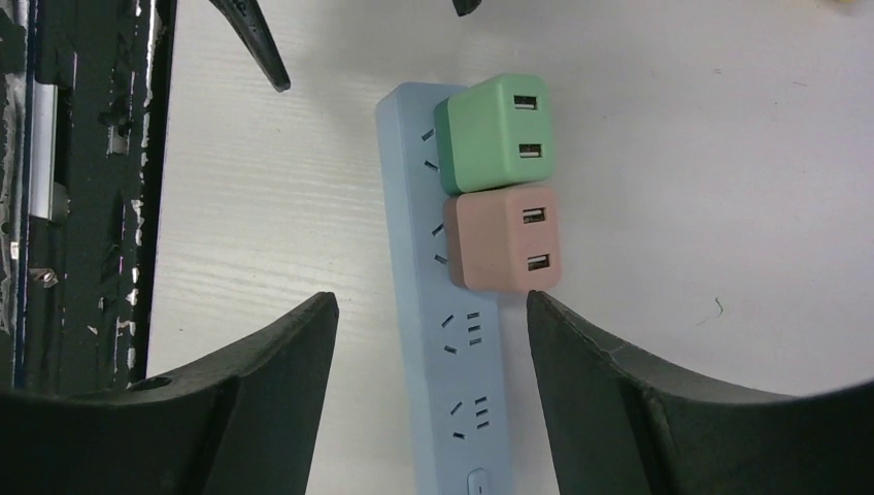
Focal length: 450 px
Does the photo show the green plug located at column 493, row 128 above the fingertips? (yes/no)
Yes.
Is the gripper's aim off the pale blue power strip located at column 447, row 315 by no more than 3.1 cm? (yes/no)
no
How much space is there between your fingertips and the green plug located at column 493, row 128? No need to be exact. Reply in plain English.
Measured at the fingertips, my distance to the green plug located at column 493, row 128 is 7 cm.
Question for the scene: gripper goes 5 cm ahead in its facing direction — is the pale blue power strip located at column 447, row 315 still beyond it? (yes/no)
no
